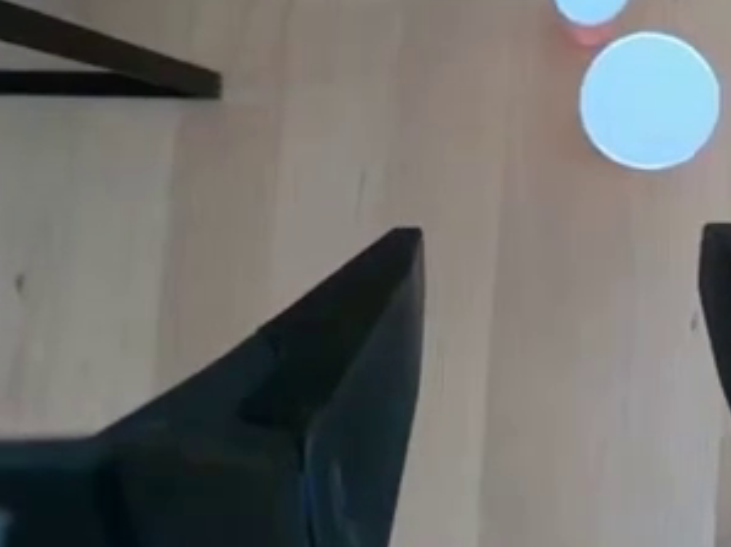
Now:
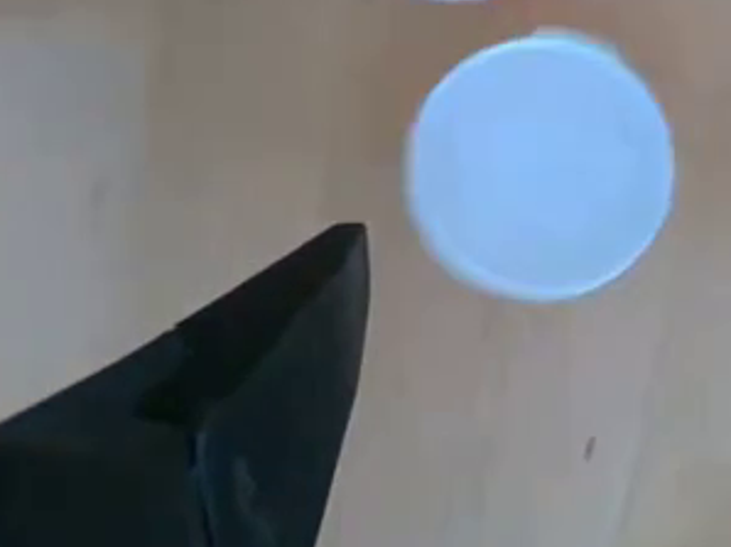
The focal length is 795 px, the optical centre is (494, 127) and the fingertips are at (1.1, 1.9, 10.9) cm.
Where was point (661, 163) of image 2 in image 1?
[713, 95]
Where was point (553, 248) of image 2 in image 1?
[660, 141]
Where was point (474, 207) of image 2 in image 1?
[618, 121]
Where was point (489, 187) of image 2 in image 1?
[626, 110]
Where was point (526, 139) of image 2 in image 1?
[644, 83]
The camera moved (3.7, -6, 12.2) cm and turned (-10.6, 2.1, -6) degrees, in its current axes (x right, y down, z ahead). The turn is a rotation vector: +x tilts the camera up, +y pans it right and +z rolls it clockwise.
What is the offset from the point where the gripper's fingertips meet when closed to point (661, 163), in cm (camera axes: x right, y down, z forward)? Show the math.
Same point in image 1: (713, 95)
Lens distortion: small
Without the rotation = (713, 95) rotated by (10.6, -2.1, 6) degrees = (696, -32)
Shift in y = -32 - 163 = -195 px
Pixels from centre = -32 - 127 = -159 px
Depth = (focal length * move down - pixels from centre * move ahead) / shift = (795 * (-6) - (-159) * 12.2) / (-195) = (-4770 - (-1939.8)) / (-195) = -2830.2 / (-195) = 14.5 cm
Right of the camera = (x - centre x) * depth / focal length = (661 - 494) * 14.5 / 795 = 3.0 cm
Down from the camera = (y - centre y) * depth / focal length = (163 - 127) * 14.5 / 795 = 0.7 cm
From the fingertips = (right, down, depth) - fingertips = (3.0, 0.7, 14.5) - (1.1, 1.9, 10.9) = (1.9, -1.2, 3.6) cm
Is that point where the fingertips would close? no
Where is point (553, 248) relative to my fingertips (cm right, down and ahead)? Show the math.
Same point in image 1: (660, 141)
Lens distortion: small
Without the rotation = (660, 141) rotated by (10.6, -2.1, 6) degrees = (637, 9)
Shift in y = 9 - 248 = -239 px
Pixels from centre = 9 - 127 = -118 px
Depth = (focal length * move down - pixels from centre * move ahead) / shift = (795 * (-6) - (-118) * 12.2) / (-239) = (-4770 - (-1439.6)) / (-239) = -3330.4 / (-239) = 13.9 cm
Right of the camera = (x - centre x) * depth / focal length = (553 - 494) * 13.9 / 795 = 1.0 cm
Down from the camera = (y - centre y) * depth / focal length = (248 - 127) * 13.9 / 795 = 2.1 cm
From the fingertips = (right, down, depth) - fingertips = (1.0, 2.1, 13.9) - (1.1, 1.9, 10.9) = (-0.1, 0.2, 3.0) cm
Is that point where the fingertips would close? no
